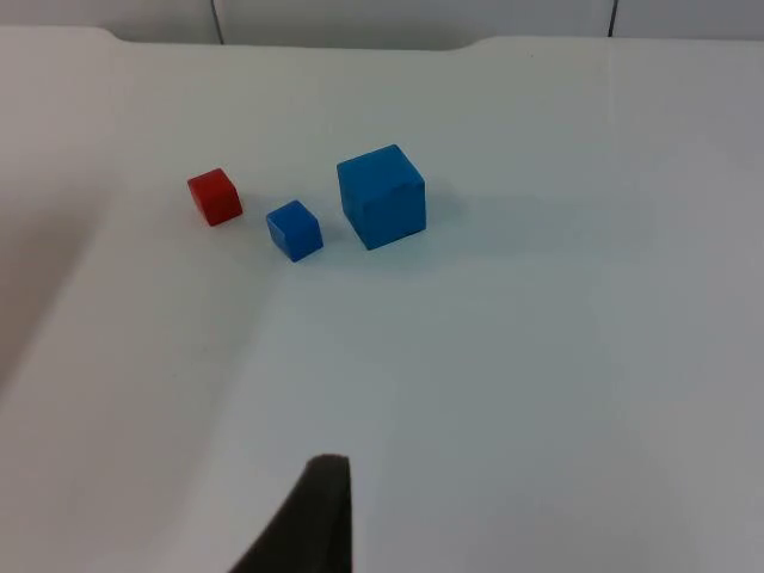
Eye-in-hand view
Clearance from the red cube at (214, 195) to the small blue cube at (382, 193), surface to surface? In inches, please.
3 inches
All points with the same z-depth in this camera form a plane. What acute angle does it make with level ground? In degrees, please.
42 degrees
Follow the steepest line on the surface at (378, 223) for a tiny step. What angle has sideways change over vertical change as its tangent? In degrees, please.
0 degrees
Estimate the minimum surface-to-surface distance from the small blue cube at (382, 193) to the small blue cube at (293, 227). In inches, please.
1 inch
